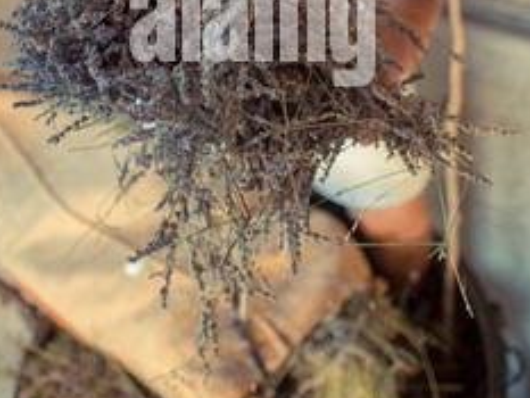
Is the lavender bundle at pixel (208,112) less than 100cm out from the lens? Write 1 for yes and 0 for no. 0
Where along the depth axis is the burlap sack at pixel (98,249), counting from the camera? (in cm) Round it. I'd say 203cm.
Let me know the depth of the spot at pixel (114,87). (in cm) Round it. Roughly 146cm from the viewpoint.
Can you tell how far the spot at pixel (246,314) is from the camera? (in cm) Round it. Its depth is about 199cm.
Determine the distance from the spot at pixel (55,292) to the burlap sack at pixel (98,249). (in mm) I get 95mm.
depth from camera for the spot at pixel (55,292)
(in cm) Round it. Approximately 203cm.
